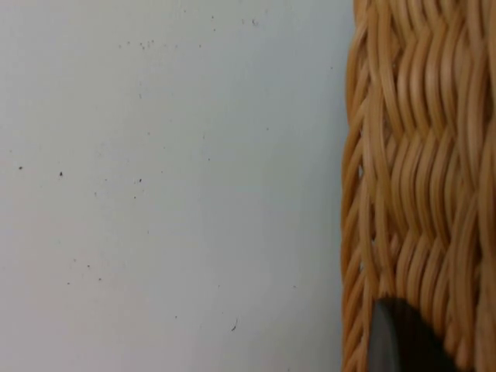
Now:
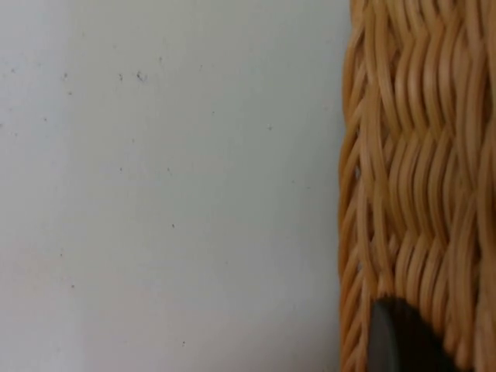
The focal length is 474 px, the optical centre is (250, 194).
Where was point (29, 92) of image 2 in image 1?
[194, 26]
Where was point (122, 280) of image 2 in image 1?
[242, 162]
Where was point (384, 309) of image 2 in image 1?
on the gripper
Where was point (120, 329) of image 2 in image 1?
[239, 196]
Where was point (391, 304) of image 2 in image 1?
on the gripper
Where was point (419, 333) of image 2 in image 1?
on the gripper
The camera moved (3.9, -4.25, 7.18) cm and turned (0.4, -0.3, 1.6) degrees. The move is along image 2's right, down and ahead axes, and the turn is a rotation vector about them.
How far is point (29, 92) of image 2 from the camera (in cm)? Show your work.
Match in image 1: (194, 26)
Lens distortion: small
Without the rotation = (194, 26) rotated by (-0.4, 0.3, -1.6) degrees = (192, 31)
Disparity in x = 192 − 29 = 163 px
Pixels from centre = 192 − 250 = -58 px
Depth = (focal length × move right − pixels from centre × move ahead) / disparity = (474 × 3.9 − (-58) × 7.18) / 163 = (1848.6 − (-416.44)) / 163 = 2265.04 / 163 = 13.9 cm
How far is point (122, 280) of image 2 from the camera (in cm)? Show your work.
Match in image 1: (242, 162)
Lens distortion: small
Without the rotation = (242, 162) rotated by (-0.4, 0.3, -1.6) degrees = (244, 166)
Disparity in x = 244 − 122 = 122 px
Pixels from centre = 244 − 250 = -6 px
Depth = (focal length × move right − pixels from centre × move ahead) / disparity = (474 × 3.9 − (-6) × 7.18) / 122 = (1848.6 − (-43.08)) / 122 = 1891.68 / 122 = 15.5 cm
